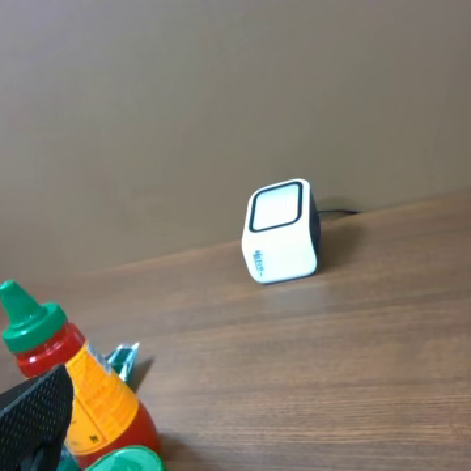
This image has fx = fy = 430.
Question: Horizontally in the camera view, the space between the bottle located at (111, 425) and the green lid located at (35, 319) lies on which side of the green lid, left or right?
[A] left [B] right
Answer: [B]

Question: Turn the picture a quarter turn counterclockwise: would the bottle located at (111, 425) be above or below the green lid?
[A] below [B] above
Answer: [B]

